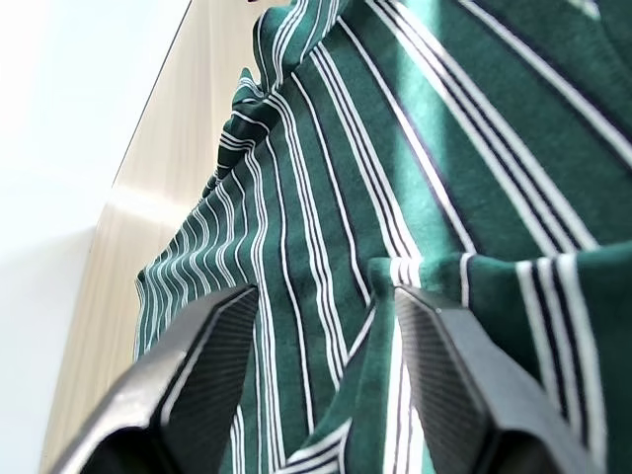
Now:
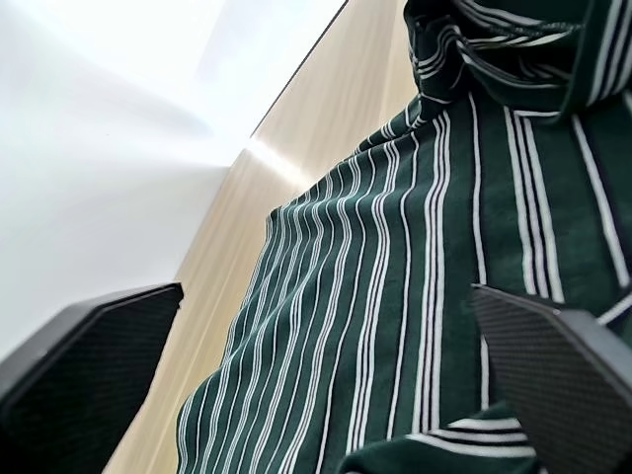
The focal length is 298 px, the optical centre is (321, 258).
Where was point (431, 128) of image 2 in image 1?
[249, 176]
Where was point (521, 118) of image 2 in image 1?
[304, 161]
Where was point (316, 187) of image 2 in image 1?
[174, 241]
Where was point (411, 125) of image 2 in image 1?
[234, 171]
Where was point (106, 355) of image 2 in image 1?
on the gripper
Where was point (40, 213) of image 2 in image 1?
out of view
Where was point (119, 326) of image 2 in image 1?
on the gripper
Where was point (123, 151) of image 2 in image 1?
out of view
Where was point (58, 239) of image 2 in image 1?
out of view
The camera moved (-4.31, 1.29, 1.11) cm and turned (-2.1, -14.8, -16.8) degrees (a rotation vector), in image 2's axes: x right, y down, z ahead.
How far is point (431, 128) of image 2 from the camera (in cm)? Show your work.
Same point in image 1: (249, 176)
Lens distortion: small
Without the rotation = (249, 176) rotated by (2.1, 14.8, 16.8) degrees = (354, 160)
Parallax in x = 354 - 431 = -77 px
Pixels from centre = 354 - 321 = 33 px
Depth = (focal length * move right - pixels from centre * move ahead) / parallax = (298 * (-4.31) - 33 * 1.11) / (-77) = (-1284.38 - 36.63) / (-77) = -1321.01 / (-77) = 17.2 cm
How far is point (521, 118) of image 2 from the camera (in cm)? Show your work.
Same point in image 1: (304, 161)
Lens distortion: small
Without the rotation = (304, 161) rotated by (2.1, 14.8, 16.8) degrees = (413, 156)
Parallax in x = 413 - 521 = -108 px
Pixels from centre = 413 - 321 = 92 px
Depth = (focal length * move right - pixels from centre * move ahead) / parallax = (298 * (-4.31) - 92 * 1.11) / (-108) = (-1284.38 - 102.12) / (-108) = -1386.5 / (-108) = 12.8 cm
